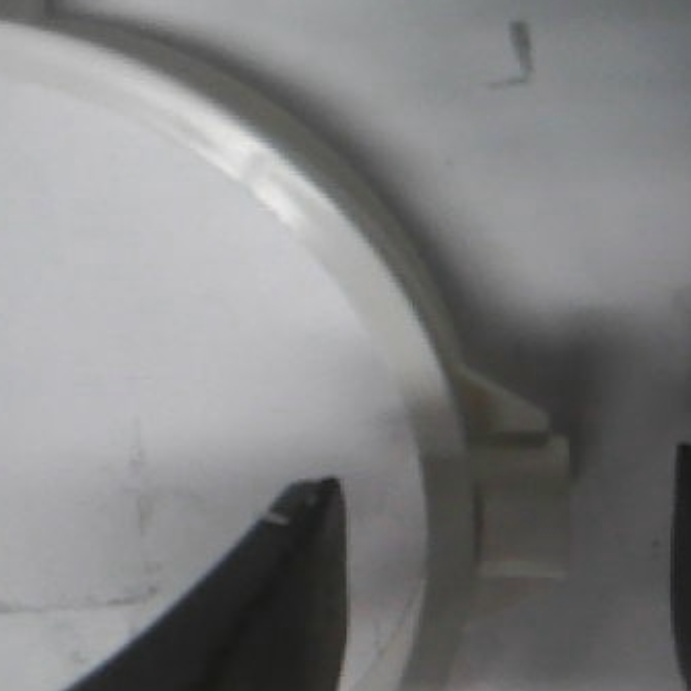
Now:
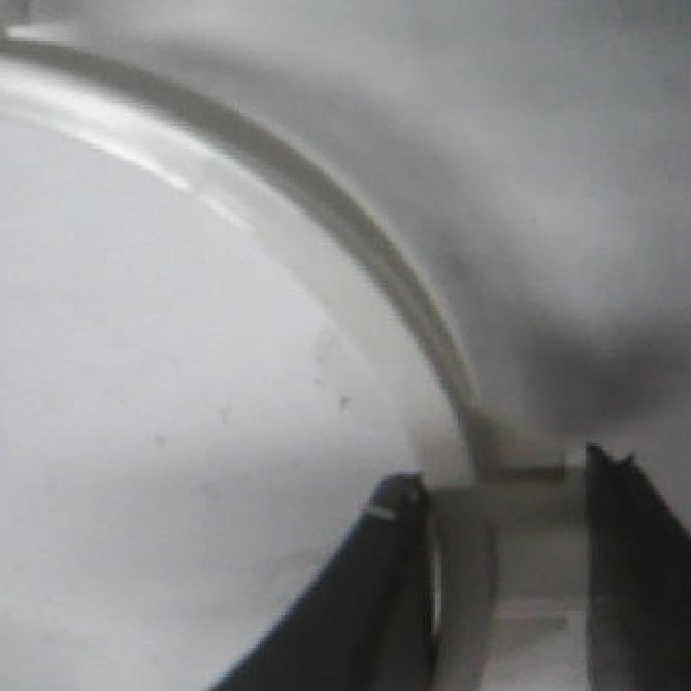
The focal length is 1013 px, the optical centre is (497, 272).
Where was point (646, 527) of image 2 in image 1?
on the gripper
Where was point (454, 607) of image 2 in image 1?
moved
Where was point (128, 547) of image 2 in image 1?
out of view
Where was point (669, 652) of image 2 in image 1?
on the gripper
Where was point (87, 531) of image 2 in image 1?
out of view
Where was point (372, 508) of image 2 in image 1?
on the gripper
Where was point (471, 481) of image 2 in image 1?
moved
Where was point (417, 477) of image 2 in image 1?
on the gripper
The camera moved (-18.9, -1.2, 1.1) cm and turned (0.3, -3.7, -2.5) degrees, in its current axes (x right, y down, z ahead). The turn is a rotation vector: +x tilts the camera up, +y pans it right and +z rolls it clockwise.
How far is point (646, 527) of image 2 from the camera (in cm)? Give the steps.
Same point in image 1: it moves with the camera, so can't triangulate
Depth ≈ 9.7 cm
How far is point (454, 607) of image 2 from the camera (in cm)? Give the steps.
Same point in image 1: it moved, so can't triangulate
Depth ≈ 11.3 cm
